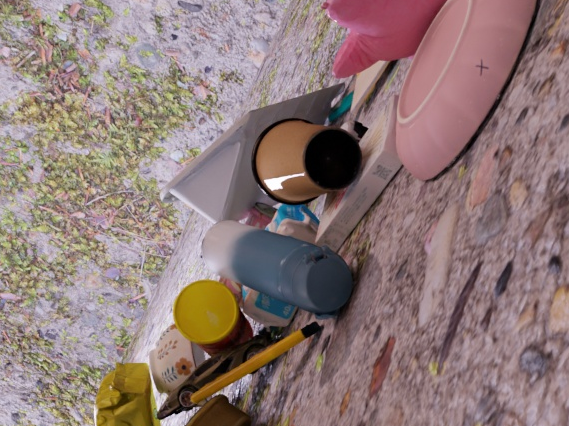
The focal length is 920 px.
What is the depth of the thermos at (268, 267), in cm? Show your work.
Opposite edges: (202, 240), (352, 291)
Physical size across the view ≈ 15.8 cm
Size in the image = √((352 − 202)² + (291 − 240)²) = 158 px
Depth = focal length × physical size / size in the image = 920 × 15.8 / 158 = 92.0 cm
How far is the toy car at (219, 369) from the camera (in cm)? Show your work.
Opposite edges: (157, 418), (270, 328)
Physical size across the view ≈ 16.2 cm
Size in the image = √((270 − 157)² + (418 − 328)²) = 144 px
Depth = focal length × physical size / size in the image = 920 × 16.2 / 144 = 103.5 cm
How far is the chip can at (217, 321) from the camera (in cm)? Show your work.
Opposite edges: (191, 282), (226, 350)
Physical size across the view ≈ 9.1 cm
Size in the image = √((226 − 191)² + (350 − 282)²) = 76 px
Depth = focal length × physical size / size in the image = 920 × 9.1 / 76 = 110.2 cm
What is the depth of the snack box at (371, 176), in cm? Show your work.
Opposite edges: (396, 99), (316, 241)
Physical size across the view ≈ 16.3 cm
Size in the image = √((396 − 316)² + (241 − 99)²) = 163 px
Depth = focal length × physical size / size in the image = 920 × 16.3 / 163 = 92.0 cm
